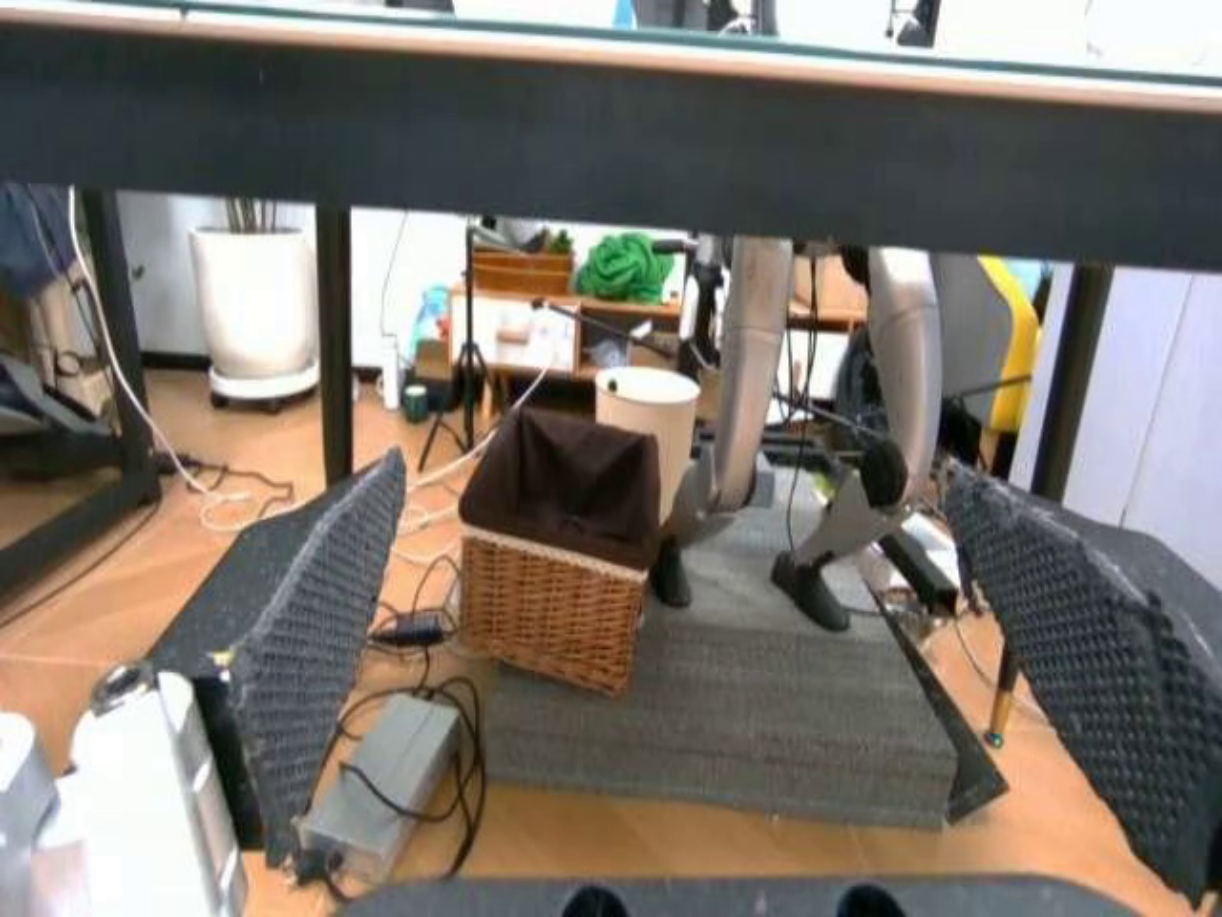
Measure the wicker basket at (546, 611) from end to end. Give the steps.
True size ≈ 28.7 cm
Edges: (463, 590), (635, 634)
Apparent size = √((635 − 463)² + (634 − 590)²) = 178 px
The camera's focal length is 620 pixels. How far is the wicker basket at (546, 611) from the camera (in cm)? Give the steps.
Distance = focal length × true size ÷ apparent size = 620 × 28.7 ÷ 178 = 100.0 cm
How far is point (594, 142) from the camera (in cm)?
21.5
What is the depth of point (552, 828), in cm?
96.5
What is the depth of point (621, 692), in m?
1.041
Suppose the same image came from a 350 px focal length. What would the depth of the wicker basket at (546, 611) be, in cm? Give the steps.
Distance = focal length × true size ÷ apparent size = 350 × 28.7 ÷ 178 = 56.4 cm
